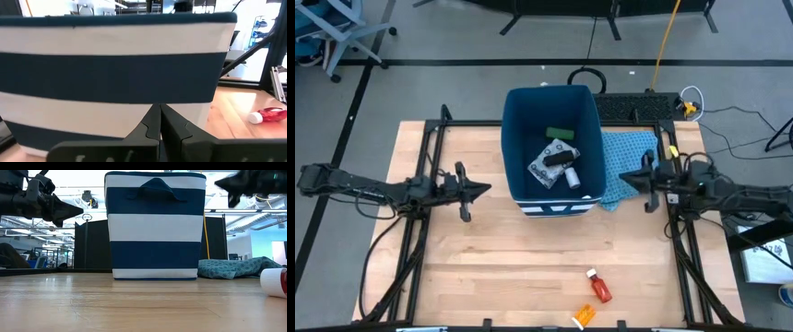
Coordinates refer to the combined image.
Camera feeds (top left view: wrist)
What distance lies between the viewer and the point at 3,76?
195 millimetres

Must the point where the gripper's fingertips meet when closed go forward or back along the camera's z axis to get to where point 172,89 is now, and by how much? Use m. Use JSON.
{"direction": "forward", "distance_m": 0.062}

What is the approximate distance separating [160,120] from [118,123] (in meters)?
0.137

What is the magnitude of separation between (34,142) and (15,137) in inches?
1.50

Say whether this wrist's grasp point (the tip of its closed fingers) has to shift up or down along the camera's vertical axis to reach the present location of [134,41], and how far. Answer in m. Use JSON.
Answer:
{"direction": "up", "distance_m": 0.060}

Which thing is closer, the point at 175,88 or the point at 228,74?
the point at 175,88

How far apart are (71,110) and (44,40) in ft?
0.322

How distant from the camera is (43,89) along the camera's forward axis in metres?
0.193

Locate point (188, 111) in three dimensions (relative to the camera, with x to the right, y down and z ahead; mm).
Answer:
(55, 36, 184)

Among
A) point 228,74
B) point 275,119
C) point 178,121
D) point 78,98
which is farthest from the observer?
point 228,74

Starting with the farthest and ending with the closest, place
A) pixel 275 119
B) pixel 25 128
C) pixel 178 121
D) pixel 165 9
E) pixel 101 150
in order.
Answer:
pixel 165 9 > pixel 275 119 > pixel 25 128 > pixel 178 121 > pixel 101 150

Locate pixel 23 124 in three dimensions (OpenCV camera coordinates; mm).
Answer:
(-204, 71, 242)

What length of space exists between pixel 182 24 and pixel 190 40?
1.9cm

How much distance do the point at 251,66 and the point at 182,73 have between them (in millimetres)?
714

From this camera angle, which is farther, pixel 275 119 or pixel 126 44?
pixel 275 119

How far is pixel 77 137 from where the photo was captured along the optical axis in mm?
231

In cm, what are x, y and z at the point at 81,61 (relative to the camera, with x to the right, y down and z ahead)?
(-7.1, -2.4, 16.3)

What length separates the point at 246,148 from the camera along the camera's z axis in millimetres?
35

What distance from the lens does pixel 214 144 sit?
0.120 ft

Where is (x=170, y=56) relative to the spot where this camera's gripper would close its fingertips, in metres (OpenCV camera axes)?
(0.017, -0.046, 0.045)

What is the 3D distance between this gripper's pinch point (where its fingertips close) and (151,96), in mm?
68

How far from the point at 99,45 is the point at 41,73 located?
0.090 metres

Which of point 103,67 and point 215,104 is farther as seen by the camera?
point 215,104

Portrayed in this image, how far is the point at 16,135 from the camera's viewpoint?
0.858 feet

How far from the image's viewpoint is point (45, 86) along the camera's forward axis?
0.623 ft

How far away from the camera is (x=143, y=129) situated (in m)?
0.066

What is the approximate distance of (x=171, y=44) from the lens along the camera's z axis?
148mm
